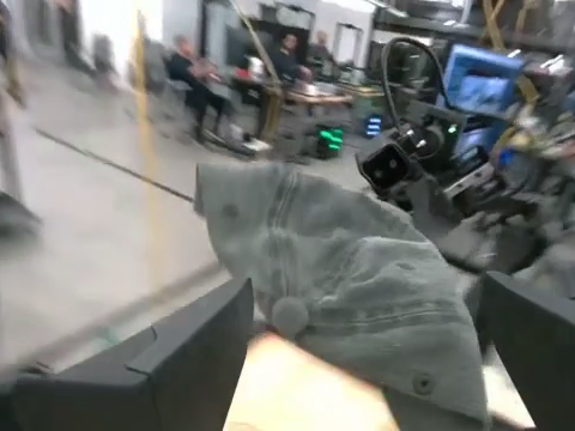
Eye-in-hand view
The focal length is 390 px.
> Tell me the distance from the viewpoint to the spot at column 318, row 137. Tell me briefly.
The distance between the lens and the spot at column 318, row 137 is 527 centimeters.
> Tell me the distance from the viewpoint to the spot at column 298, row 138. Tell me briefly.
The distance between the lens and the spot at column 298, row 138 is 517 centimeters.
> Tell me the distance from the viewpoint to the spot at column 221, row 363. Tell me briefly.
The distance between the lens and the spot at column 221, row 363 is 9 centimeters.
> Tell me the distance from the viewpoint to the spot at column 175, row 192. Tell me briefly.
The distance between the lens and the spot at column 175, row 192 is 369 centimeters.
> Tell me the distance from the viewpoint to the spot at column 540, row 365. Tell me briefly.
The distance between the lens and the spot at column 540, row 365 is 8 centimeters.
